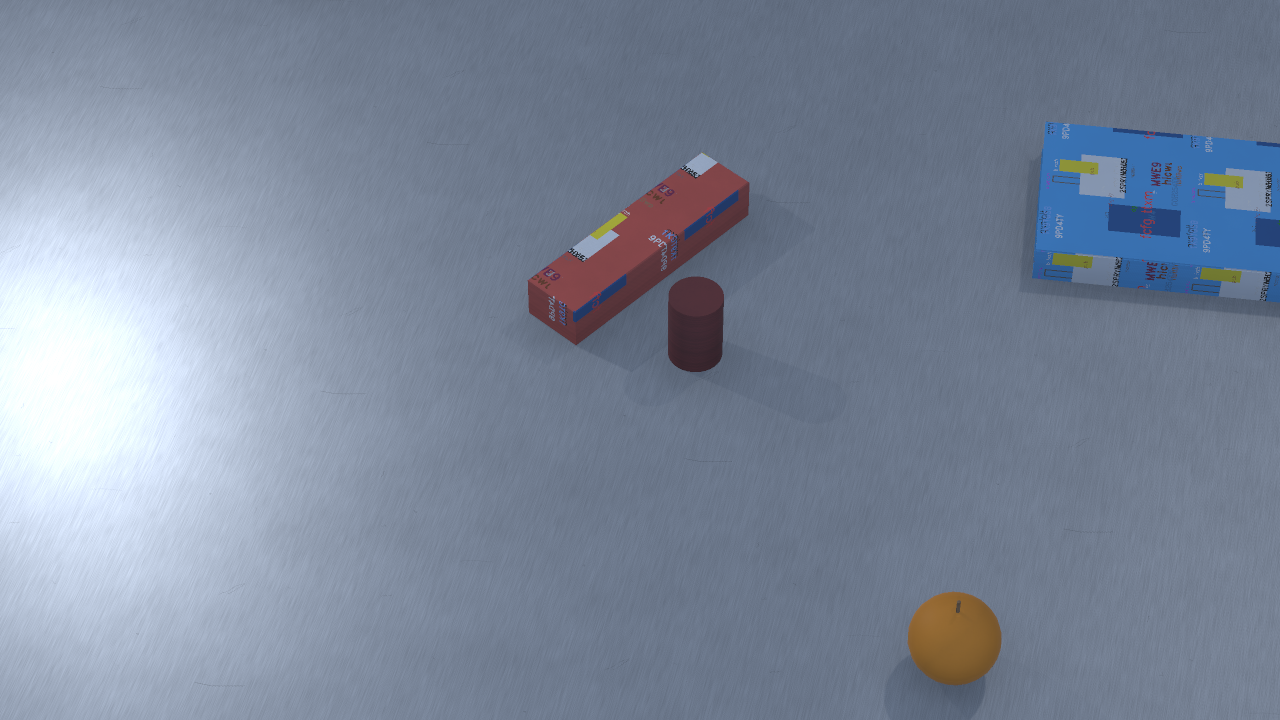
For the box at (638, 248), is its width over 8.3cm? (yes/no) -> No.
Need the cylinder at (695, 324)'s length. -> I'd guess 7cm.
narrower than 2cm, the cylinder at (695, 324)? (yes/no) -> No.
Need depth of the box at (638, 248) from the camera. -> About 226cm.
